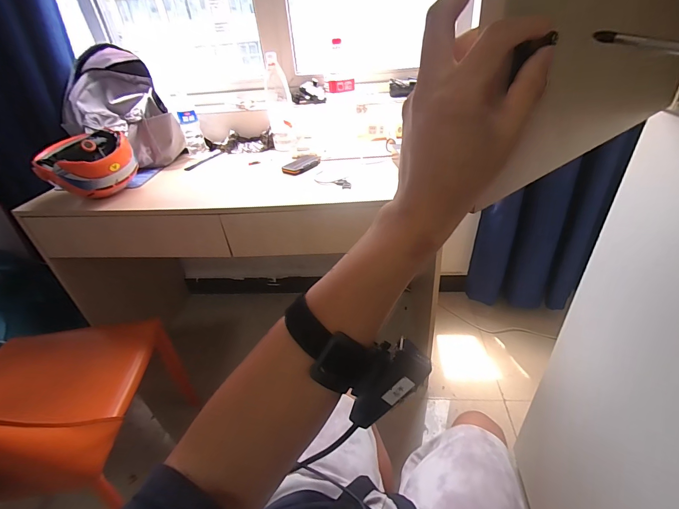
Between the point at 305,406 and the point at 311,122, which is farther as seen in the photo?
the point at 311,122

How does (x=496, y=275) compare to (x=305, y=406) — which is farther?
(x=496, y=275)

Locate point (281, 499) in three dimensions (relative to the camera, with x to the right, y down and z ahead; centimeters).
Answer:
(-8.7, 37.3, 51.7)

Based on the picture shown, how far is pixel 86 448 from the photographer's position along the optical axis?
74.1 centimetres

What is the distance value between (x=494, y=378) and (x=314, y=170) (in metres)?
0.983

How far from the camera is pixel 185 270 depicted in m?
1.719

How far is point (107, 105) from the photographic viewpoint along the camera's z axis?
3.973 feet

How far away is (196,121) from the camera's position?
4.065ft

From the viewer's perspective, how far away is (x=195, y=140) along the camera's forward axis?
1.250 m

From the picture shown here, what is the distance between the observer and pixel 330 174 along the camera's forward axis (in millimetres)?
999

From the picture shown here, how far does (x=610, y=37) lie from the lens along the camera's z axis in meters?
0.185

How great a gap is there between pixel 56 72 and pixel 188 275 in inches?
37.62

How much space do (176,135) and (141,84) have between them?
0.298 m

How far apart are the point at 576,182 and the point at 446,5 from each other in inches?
46.87

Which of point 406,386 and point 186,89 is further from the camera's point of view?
point 186,89

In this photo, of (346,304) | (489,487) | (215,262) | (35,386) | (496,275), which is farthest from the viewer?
(215,262)

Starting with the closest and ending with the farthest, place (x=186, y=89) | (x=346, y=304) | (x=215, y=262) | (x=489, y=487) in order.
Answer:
(x=346, y=304) → (x=489, y=487) → (x=186, y=89) → (x=215, y=262)

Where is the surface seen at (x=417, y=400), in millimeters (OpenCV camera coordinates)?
(281, 522, 1208)

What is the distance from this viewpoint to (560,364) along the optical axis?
0.730m

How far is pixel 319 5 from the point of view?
124.1cm

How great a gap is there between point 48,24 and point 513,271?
6.316ft

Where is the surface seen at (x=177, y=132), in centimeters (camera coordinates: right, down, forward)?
(-56.9, -42.8, 118.8)

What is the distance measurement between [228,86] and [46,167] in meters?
0.694
